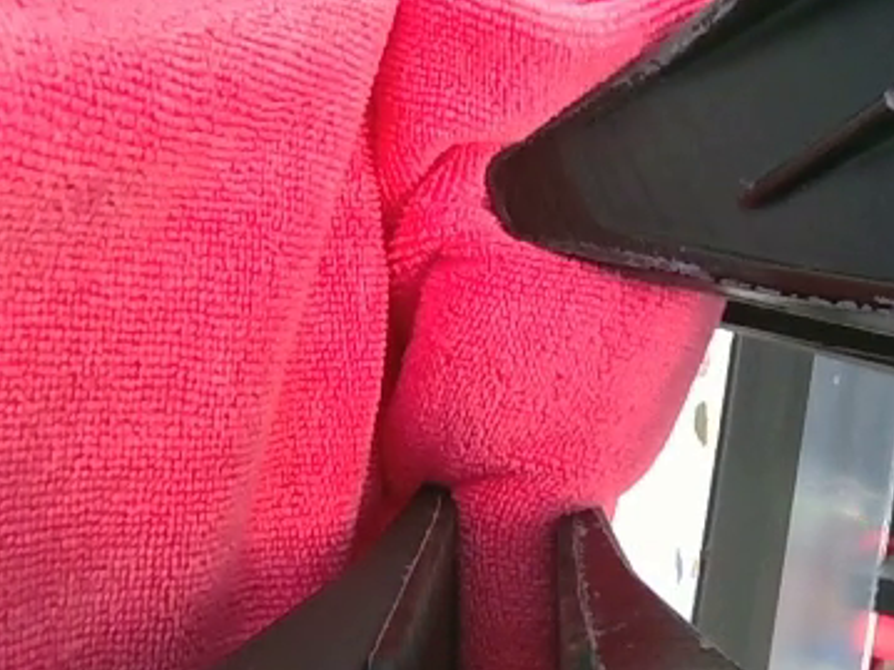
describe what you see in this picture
a close-up of bright pinkish-red terry-like fabric with dark gripper fingers pressed against it, and a bit of a blurry background with a dark frame on the right.
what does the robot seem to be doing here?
grasping or handling a cloth
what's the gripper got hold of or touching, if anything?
it's touching a pinkish-red piece of cloth that's bunched up between its dark fingers.
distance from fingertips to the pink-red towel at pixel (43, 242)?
Around 8.0 centimeters
